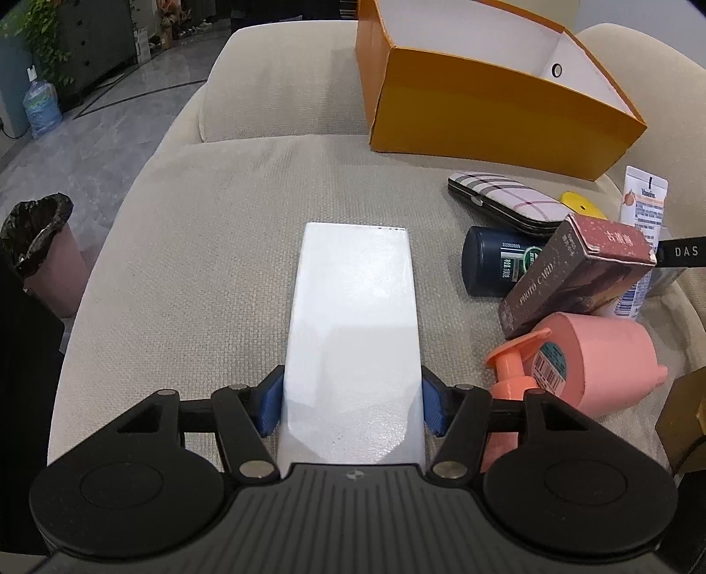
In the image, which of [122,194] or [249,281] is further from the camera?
[122,194]

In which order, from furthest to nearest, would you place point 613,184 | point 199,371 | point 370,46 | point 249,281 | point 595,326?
1. point 613,184
2. point 370,46
3. point 249,281
4. point 199,371
5. point 595,326

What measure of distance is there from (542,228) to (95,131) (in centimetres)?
200.7

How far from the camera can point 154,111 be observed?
1260mm

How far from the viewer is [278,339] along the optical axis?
0.182 m

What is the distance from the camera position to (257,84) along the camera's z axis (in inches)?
13.41

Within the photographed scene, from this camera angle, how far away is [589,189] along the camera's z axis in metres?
0.301

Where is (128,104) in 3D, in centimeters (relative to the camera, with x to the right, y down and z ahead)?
(-136.6, -114.7, 137.3)

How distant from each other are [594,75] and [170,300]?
50.6 cm

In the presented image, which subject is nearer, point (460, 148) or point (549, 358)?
point (549, 358)

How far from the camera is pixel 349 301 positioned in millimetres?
154

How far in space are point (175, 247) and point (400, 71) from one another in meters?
0.210

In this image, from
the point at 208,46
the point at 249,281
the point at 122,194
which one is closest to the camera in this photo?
the point at 249,281

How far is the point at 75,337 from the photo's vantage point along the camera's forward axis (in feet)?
0.576

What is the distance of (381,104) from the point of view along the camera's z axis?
0.761 feet

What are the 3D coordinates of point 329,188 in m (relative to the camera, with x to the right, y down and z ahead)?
(-0.021, -0.086, 0.253)

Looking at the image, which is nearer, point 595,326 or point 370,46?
point 595,326

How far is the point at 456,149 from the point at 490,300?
0.536 feet

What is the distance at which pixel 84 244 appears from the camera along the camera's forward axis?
72.4 centimetres

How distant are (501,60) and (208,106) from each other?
40.7cm

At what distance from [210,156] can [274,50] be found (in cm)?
21.4

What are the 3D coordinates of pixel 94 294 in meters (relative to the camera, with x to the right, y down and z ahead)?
(-0.202, -0.002, 0.196)

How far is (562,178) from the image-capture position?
30.3 cm
